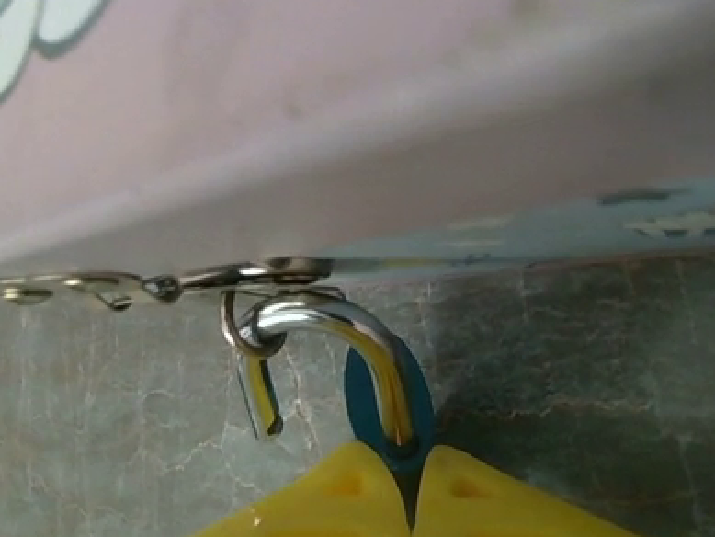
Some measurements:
Q1. I want to know how far the point at x=710, y=514 is from the camera.
(a) 16.8 centimetres
(b) 4.3 centimetres
(c) 8.5 centimetres
(d) 33.5 centimetres
A1. (c)

Q2. Is it the case that the point at x=221, y=455 is closer to the camera than the point at x=574, y=284?
(a) Yes
(b) No
A2. (b)

Q3. What's the depth to the point at x=171, y=517?
(a) 74.2 centimetres
(b) 9.3 centimetres
(c) 18.6 centimetres
(d) 37.1 centimetres
A3. (c)

Q4. What is the depth value of the point at x=513, y=514?
(a) 12.8 centimetres
(b) 38.8 centimetres
(c) 7.4 centimetres
(d) 22.3 centimetres
A4. (c)

Q5. Could you figure out which of the point at x=556, y=510 and the point at x=120, y=433 is farther away?
(a) the point at x=120, y=433
(b) the point at x=556, y=510
A5. (a)

Q6. Measure the point at x=171, y=517 to the point at x=513, y=514, straight line.
(a) 43.6 centimetres
(b) 24.0 centimetres
(c) 79.1 centimetres
(d) 13.3 centimetres
A6. (d)

Q7. Tell me how far it is between the point at x=710, y=514 and the point at x=556, y=510.
A7. 2.5 centimetres

